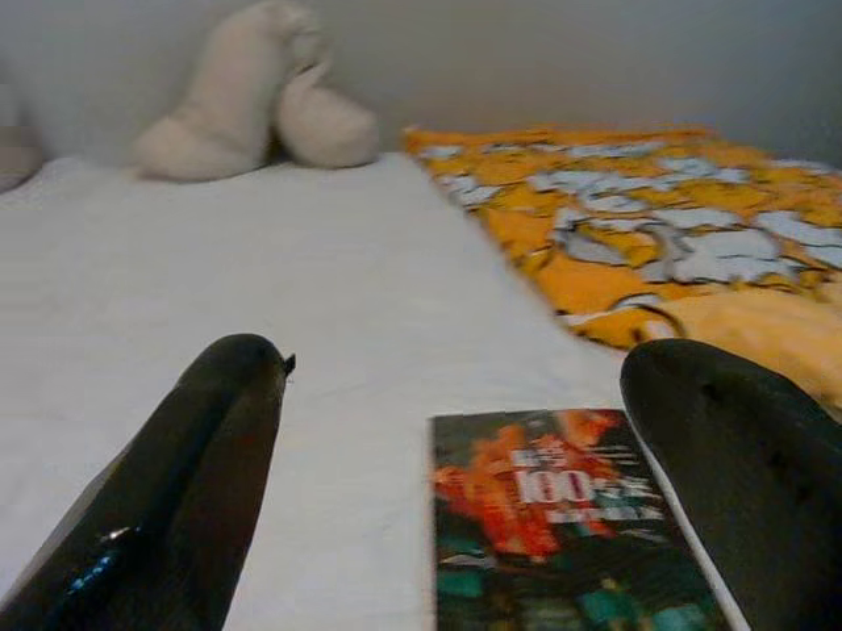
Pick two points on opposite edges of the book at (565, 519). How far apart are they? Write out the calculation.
Real size: about 13.2 cm
Edges: (434, 519), (675, 519)
Apparent size = 675 - 434 = 241 px
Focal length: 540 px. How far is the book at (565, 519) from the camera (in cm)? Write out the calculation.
Distance = focal length * real size / apparent size = 540 * 13.2 / 241 = 29.6 cm
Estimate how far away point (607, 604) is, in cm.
25.3
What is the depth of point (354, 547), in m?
0.294
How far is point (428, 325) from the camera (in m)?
0.510
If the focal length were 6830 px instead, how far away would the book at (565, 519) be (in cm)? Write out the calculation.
Distance = focal length * real size / apparent size = 6830 * 13.2 / 241 = 374.1 cm
